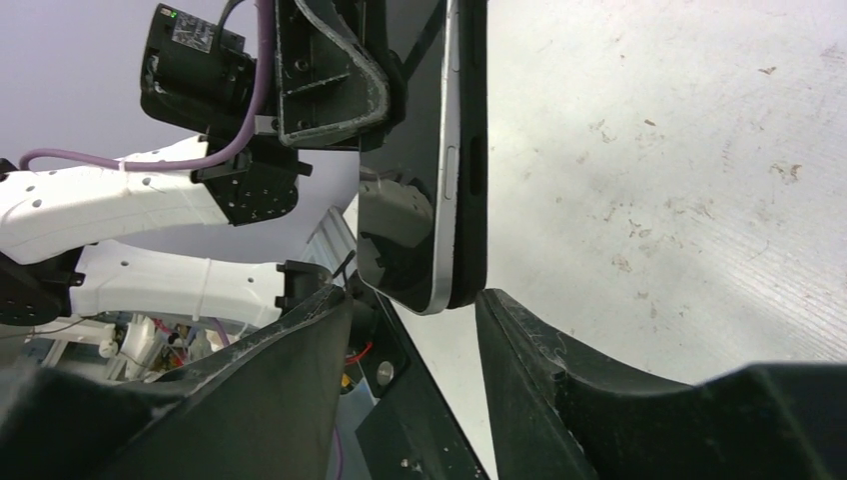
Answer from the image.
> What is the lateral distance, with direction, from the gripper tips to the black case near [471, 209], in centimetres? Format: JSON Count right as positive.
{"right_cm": 2.1}
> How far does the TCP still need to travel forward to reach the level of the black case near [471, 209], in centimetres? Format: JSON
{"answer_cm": 2.2}
